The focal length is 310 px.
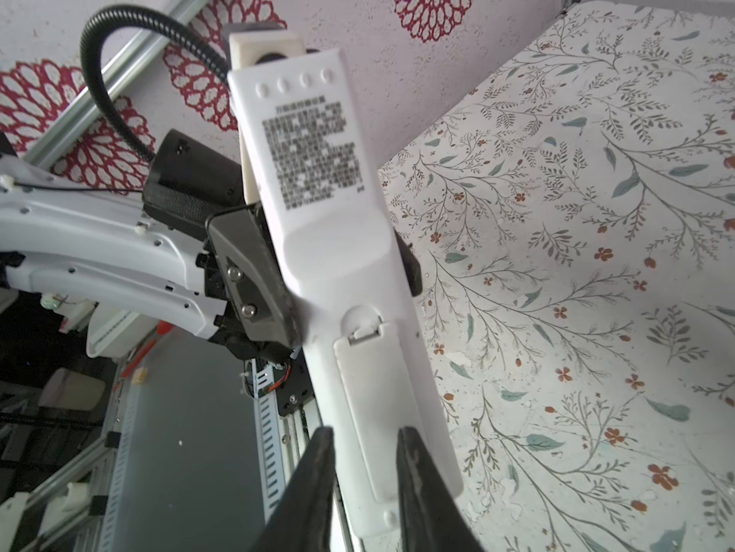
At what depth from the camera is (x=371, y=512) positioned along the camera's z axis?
120 mm

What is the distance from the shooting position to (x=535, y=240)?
38.9 centimetres

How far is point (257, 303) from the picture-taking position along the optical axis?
0.17m

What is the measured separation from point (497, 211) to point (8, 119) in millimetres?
737

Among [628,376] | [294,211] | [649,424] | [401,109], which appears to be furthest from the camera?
[401,109]

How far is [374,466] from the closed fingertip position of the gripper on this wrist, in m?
0.03

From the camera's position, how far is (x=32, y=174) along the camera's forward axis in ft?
0.89

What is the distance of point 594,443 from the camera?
0.912 feet

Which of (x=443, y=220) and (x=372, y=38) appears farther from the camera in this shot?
(x=372, y=38)

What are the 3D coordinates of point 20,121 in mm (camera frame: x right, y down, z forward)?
(-527, -221, 460)

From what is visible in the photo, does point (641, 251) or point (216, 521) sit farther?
point (216, 521)

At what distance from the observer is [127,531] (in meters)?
0.52

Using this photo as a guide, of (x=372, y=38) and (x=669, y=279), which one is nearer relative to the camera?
(x=669, y=279)

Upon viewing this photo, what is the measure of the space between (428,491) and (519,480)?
11.51 inches

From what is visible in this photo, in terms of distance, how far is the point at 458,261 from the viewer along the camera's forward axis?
433 millimetres

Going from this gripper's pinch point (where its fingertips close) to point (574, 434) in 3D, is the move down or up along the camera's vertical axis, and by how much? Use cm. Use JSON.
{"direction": "down", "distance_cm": 8.8}

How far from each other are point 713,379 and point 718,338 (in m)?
0.04

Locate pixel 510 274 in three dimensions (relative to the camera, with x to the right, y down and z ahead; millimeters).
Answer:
(179, -2, 387)

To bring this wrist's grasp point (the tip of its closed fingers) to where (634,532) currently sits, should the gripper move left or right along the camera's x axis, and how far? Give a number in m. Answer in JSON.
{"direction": "right", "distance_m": 0.209}

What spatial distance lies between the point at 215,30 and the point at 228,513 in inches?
26.33

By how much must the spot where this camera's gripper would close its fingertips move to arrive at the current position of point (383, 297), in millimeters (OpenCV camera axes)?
(8, -40, 26)

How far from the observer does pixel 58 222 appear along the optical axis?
0.834ft

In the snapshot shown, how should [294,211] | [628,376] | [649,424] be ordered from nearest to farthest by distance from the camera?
[294,211] < [649,424] < [628,376]

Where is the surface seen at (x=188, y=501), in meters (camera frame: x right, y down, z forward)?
(-0.275, 0.324, 0.481)

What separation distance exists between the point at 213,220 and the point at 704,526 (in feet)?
1.26

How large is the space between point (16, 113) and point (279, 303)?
0.64m

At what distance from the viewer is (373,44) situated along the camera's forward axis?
0.56 meters
